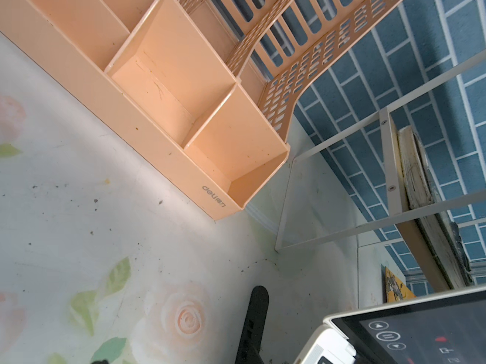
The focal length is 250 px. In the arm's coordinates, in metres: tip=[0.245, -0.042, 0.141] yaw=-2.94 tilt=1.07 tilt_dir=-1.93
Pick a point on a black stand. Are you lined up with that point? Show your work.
Black stand: at (249, 360)
Spot straight below the gripper: (105, 339)
Offset right in the picture ≈ 0.145 m
Offset up in the picture ≈ -0.025 m
Picture right, in the arm's axes = (cos(yaw), sin(yaw)) = (cos(-2.94), sin(-2.94)) = (-0.980, -0.200)
Picture up, in the arm's axes = (-sin(yaw), cos(yaw)) = (0.200, -0.980)
Move = offset right × picture right + offset up × picture up = 0.145 × (-0.980, -0.200) + (-0.025) × (0.200, -0.980) = (-0.147, -0.004) m
Target = tip + move = (0.245, -0.042) + (-0.147, -0.004) = (0.098, -0.046) m
Length of the move = √((-0.147)² + (-0.004)²) = 0.147 m
Lined up (within 0.02 m)? 0.147 ≥ 0.02, so no
